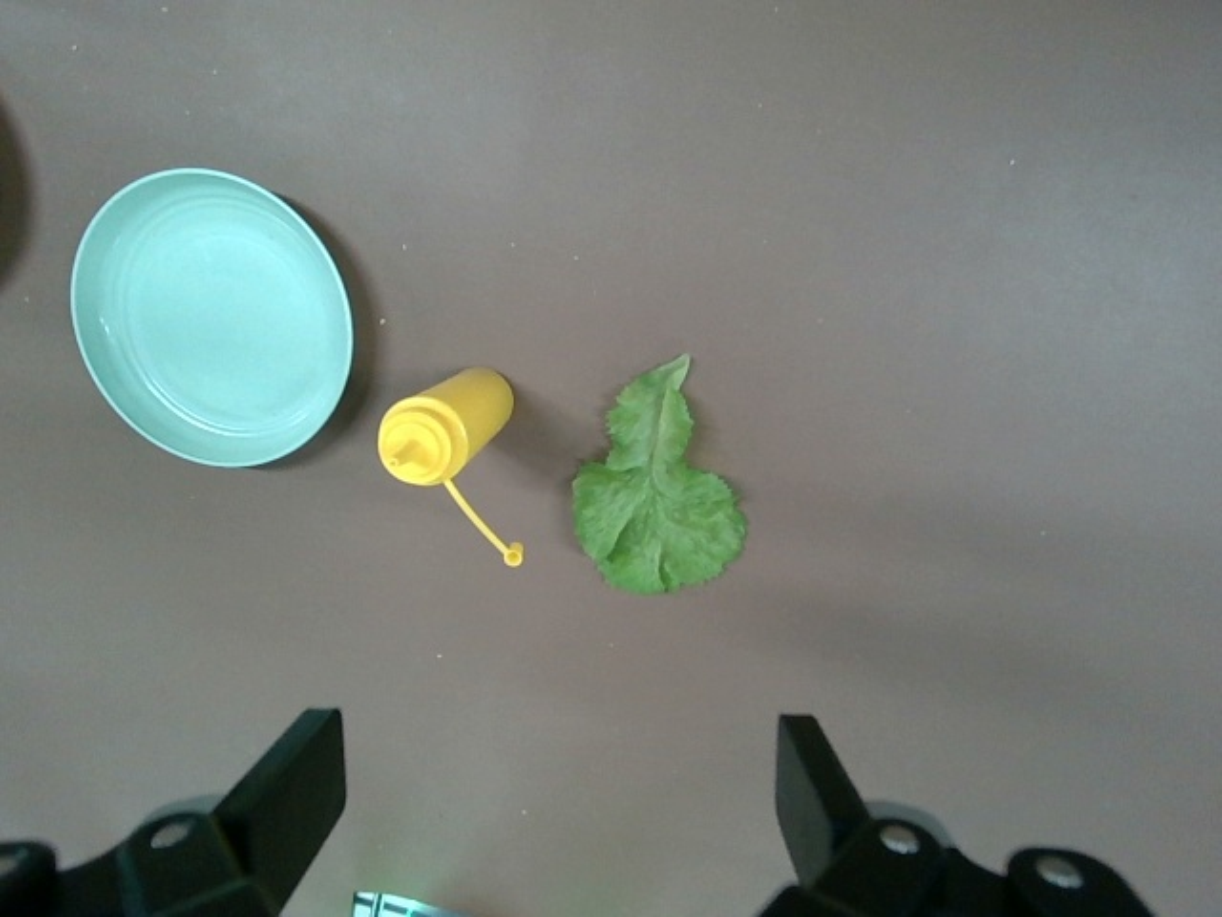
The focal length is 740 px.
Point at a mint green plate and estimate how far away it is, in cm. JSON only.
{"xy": [210, 300], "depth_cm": 51.2}
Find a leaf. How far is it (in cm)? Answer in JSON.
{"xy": [659, 520], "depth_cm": 51.8}
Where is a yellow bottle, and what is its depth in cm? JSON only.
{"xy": [434, 430], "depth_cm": 37.2}
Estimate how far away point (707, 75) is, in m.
0.454
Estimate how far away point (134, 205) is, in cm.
48.6
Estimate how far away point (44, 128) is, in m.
0.498
